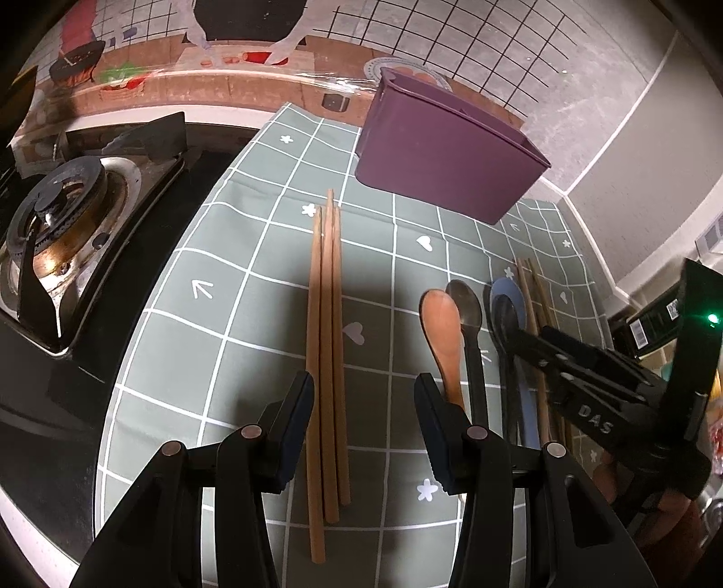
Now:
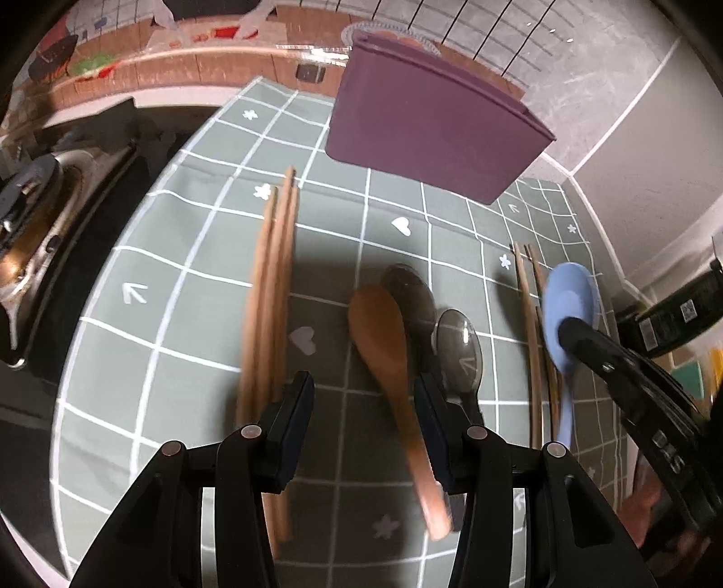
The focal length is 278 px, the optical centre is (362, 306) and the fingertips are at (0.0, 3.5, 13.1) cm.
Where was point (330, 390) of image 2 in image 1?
[378, 373]
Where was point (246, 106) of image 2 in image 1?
[282, 130]
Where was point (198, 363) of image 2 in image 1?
[265, 351]
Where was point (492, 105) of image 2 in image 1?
[499, 141]
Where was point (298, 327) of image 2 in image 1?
[349, 322]
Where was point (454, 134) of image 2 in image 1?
[467, 165]
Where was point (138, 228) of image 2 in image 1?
[198, 233]
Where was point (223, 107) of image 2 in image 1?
[261, 130]
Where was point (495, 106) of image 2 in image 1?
[502, 141]
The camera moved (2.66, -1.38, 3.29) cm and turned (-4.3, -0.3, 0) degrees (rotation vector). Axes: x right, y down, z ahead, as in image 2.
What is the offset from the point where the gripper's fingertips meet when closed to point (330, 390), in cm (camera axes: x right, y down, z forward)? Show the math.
Match in image 1: (378, 373)
Lens distortion: small
Corrected for the turn = (378, 373) rotated by (4.3, 0.3, 0) degrees = (379, 351)
Disparity in x = 379 - 330 = 49 px
Pixels from centre = 379 - 362 = 17 px
Depth = (focal length * move right - pixels from centre * move ahead) / disparity = (278 * 2.66 - 17 * 3.29) / 49 = (739.48 - 55.93) / 49 = 683.55 / 49 = 13.9 cm
Right of the camera: about -1.7 cm
Down from the camera: about 4.4 cm
From the fingertips = (right, down, depth) - fingertips = (-1.7, 4.4, 13.9) - (0.0, 3.5, 13.1) = (-1.7, 0.9, 0.8) cm
If I closed now, would that point be between the fingertips? maybe
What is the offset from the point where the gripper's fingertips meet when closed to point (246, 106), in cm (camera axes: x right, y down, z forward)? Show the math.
Match in image 1: (282, 130)
Lens distortion: too large to triangulate
Depth: about 20.1 cm
Right of the camera: about -11.3 cm
Down from the camera: about -19.4 cm
From the fingertips = (right, down, depth) - fingertips = (-11.3, -19.4, 20.1) - (0.0, 3.5, 13.1) = (-11.3, -22.9, 7.0) cm
If I closed now, would that point be between the fingertips? no
